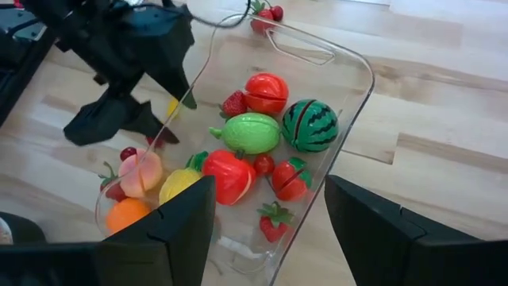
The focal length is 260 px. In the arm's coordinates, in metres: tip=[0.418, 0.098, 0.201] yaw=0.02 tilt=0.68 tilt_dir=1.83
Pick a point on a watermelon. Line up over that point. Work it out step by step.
Watermelon: pixel (309, 119)
Where the gripper would land: (296, 207)
Offset right in the image ≈ 0.020 m
Offset up in the image ≈ 0.087 m
Image right, in the arm's axes = (cos(yaw), sin(yaw)) = (cos(0.02), sin(0.02)) = (1.000, 0.020)
Image up, in the arm's axes = (-sin(yaw), cos(yaw)) = (-0.020, 1.000)
Move = offset right × image right + offset up × image up = 0.020 × (1.000, 0.020) + 0.087 × (-0.020, 1.000) = (0.018, 0.087) m
Goal = tip + move = (0.418, 0.098) + (0.018, 0.087) = (0.436, 0.185) m
Length of the move = √(0.018² + 0.087²) = 0.089 m
Lined up before moving (within 0.02 m)? 0.089 ≥ 0.02, so no
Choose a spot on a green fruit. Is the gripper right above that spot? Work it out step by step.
Green fruit: pixel (249, 133)
Where the gripper would land: (296, 207)
Offset right in the image ≈ -0.045 m
Offset up in the image ≈ 0.077 m
Image right, in the arm's axes = (cos(yaw), sin(yaw)) = (cos(0.02), sin(0.02)) = (1.000, 0.020)
Image up, in the arm's axes = (-sin(yaw), cos(yaw)) = (-0.020, 1.000)
Move = offset right × image right + offset up × image up = -0.045 × (1.000, 0.020) + 0.077 × (-0.020, 1.000) = (-0.047, 0.076) m
Goal = tip + move = (0.418, 0.098) + (-0.047, 0.076) = (0.371, 0.174) m
Length of the move = √((-0.047)² + 0.076²) = 0.089 m
Lined up (within 0.02 m)? 0.089 ≥ 0.02, so no
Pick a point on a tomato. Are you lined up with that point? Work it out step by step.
Tomato: pixel (267, 94)
Where the gripper would land: (296, 207)
Offset right in the image ≈ -0.026 m
Offset up in the image ≈ 0.126 m
Image right, in the arm's axes = (cos(yaw), sin(yaw)) = (cos(0.02), sin(0.02)) = (1.000, 0.020)
Image up, in the arm's axes = (-sin(yaw), cos(yaw)) = (-0.020, 1.000)
Move = offset right × image right + offset up × image up = -0.026 × (1.000, 0.020) + 0.126 × (-0.020, 1.000) = (-0.029, 0.125) m
Goal = tip + move = (0.418, 0.098) + (-0.029, 0.125) = (0.389, 0.223) m
Length of the move = √((-0.029)² + 0.125²) = 0.128 m
Lined up (within 0.02 m)? 0.128 ≥ 0.02, so no
